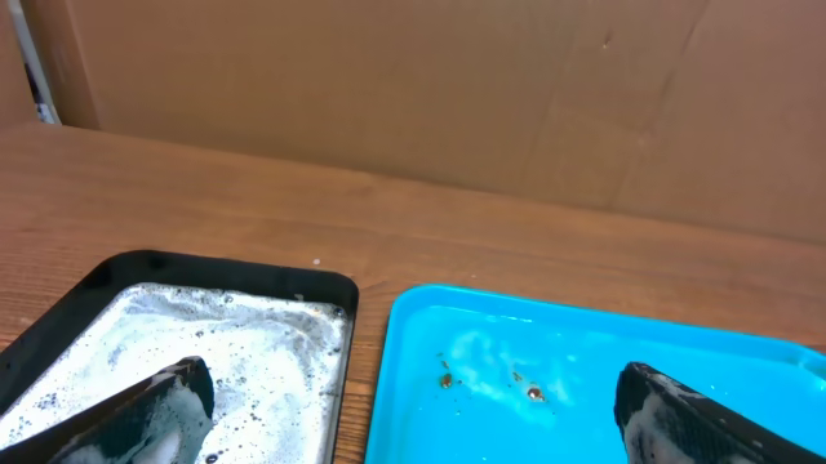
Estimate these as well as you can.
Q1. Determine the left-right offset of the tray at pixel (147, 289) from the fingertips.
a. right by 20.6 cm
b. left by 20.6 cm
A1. b.

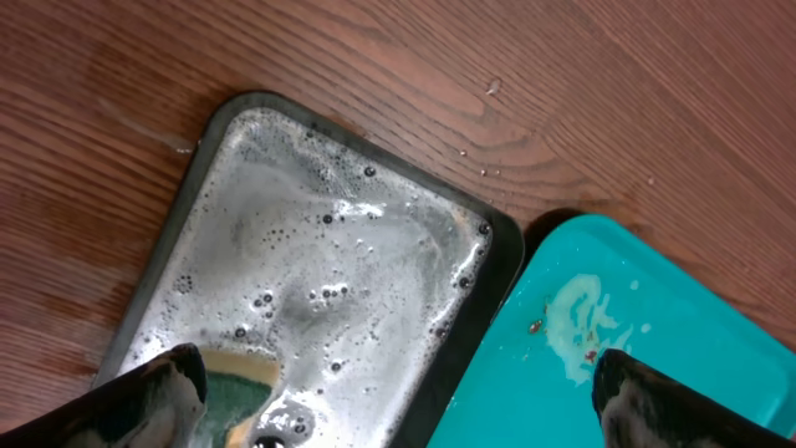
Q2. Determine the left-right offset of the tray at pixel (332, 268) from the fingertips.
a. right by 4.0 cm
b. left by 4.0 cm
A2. b.

